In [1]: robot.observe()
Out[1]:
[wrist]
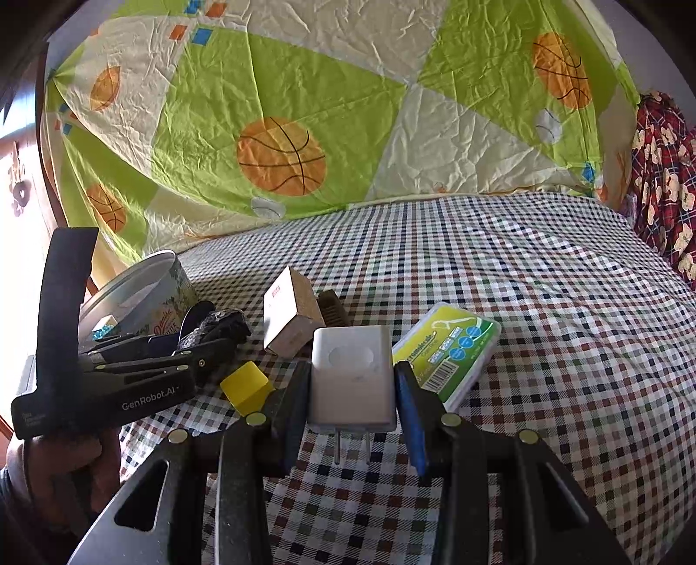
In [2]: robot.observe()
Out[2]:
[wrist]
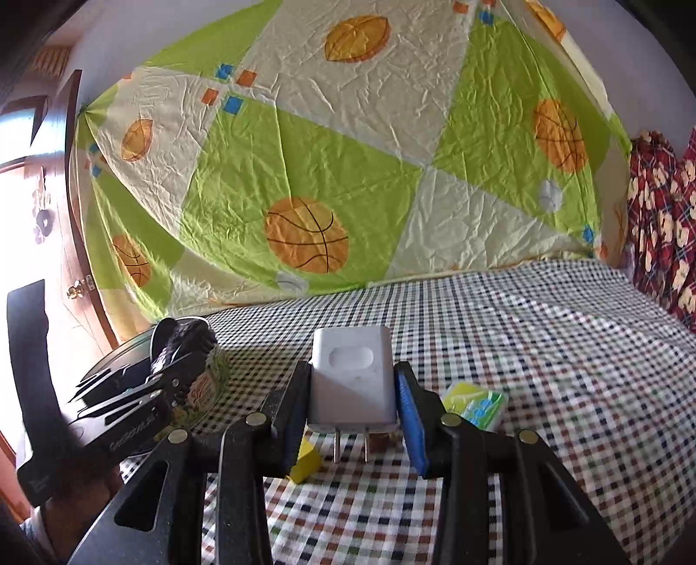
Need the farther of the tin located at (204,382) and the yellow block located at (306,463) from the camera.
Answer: The tin
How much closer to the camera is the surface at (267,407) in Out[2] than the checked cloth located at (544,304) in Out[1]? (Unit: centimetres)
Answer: 10 centimeters
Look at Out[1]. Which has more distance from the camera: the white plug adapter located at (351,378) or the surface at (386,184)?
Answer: The surface at (386,184)
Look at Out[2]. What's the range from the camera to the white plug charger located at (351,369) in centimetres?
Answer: Approx. 11 centimeters
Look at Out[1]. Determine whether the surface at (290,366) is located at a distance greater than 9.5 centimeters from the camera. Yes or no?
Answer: Yes
